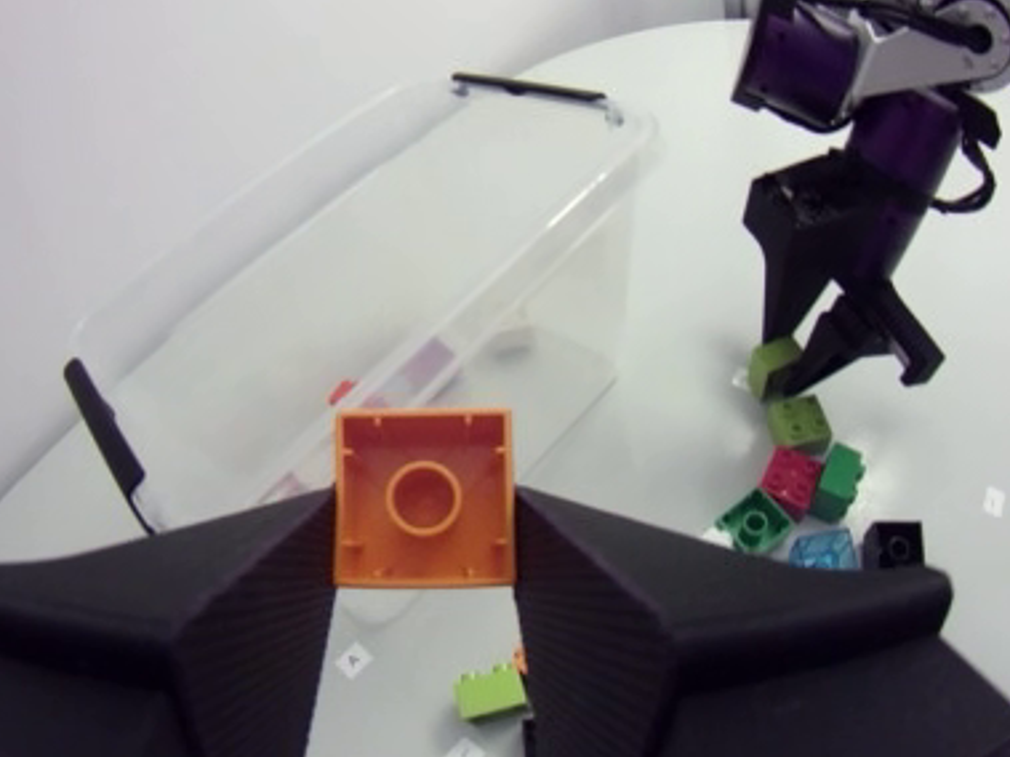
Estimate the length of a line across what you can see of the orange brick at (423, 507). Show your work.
Actual size ≈ 3.2 cm
Edge pixels: (423, 409), (423, 587)
Size in the image = 587 - 409 = 178 px
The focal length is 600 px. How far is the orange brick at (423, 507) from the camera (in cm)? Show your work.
Distance = focal length * actual size / size in the image = 600 * 3.2 / 178 = 10.8 cm
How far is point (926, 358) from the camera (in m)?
0.216
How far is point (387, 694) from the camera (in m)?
0.284
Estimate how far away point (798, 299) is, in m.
0.294
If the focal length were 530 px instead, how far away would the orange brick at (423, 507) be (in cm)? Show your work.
Distance = focal length * actual size / size in the image = 530 * 3.2 / 178 = 9.5 cm
